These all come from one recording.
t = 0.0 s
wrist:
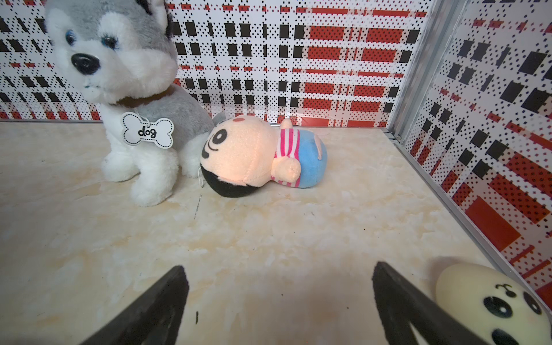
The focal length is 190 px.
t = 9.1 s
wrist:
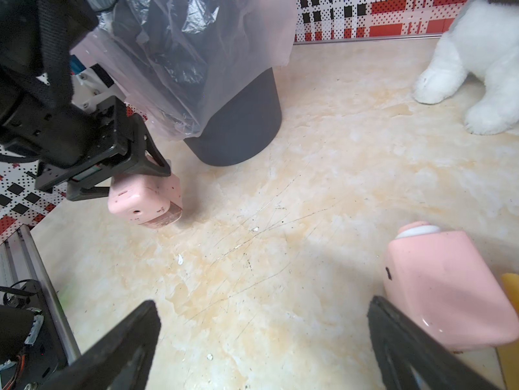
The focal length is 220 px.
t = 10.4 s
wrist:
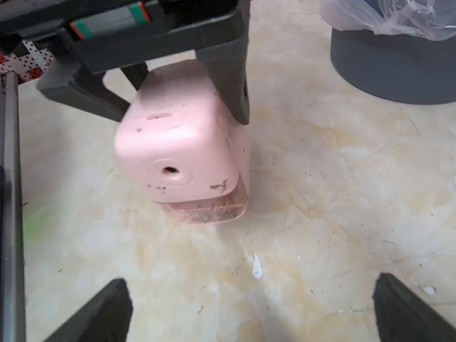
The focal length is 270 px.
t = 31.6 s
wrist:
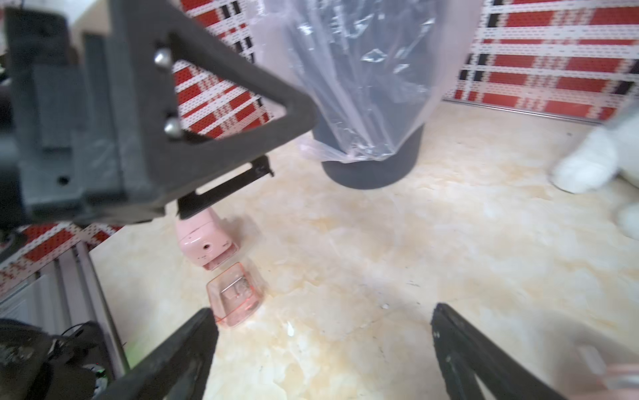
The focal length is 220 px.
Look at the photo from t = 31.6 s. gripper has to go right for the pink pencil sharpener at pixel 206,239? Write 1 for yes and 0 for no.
0
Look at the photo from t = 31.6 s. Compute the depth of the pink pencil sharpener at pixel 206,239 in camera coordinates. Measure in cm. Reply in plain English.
Estimated at 30.3 cm.
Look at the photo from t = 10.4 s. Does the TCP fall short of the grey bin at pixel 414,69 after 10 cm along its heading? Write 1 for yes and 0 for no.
1
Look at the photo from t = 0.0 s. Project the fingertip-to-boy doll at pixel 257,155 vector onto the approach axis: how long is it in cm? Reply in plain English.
Approximately 15.7 cm.
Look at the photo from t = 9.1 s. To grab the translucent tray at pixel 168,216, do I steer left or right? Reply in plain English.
Left, judging by the image.
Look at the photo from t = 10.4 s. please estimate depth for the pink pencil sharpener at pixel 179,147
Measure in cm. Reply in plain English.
It's about 12.2 cm away.
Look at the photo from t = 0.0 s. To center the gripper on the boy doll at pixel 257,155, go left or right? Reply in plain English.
My answer: left.
